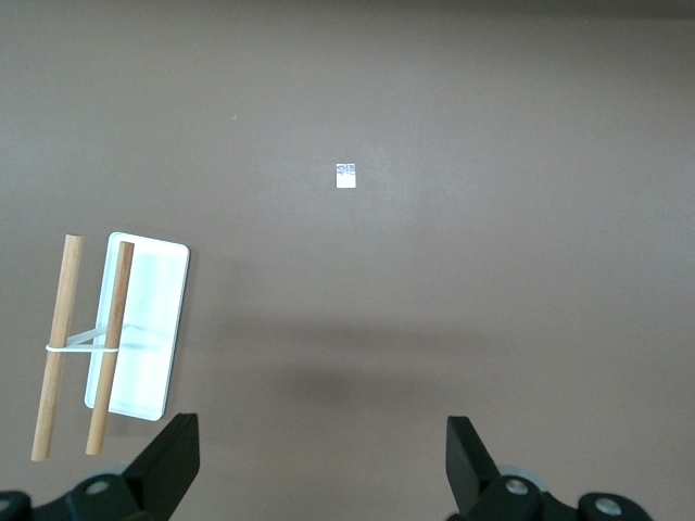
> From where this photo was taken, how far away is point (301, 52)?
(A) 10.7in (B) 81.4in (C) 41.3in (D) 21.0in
D
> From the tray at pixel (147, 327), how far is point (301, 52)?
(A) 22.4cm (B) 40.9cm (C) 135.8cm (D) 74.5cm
B
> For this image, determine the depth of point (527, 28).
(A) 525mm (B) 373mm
A
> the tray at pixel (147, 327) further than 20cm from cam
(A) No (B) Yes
B
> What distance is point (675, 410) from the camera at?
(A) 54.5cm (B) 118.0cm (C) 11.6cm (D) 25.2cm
A
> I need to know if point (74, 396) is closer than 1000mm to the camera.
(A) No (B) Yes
B
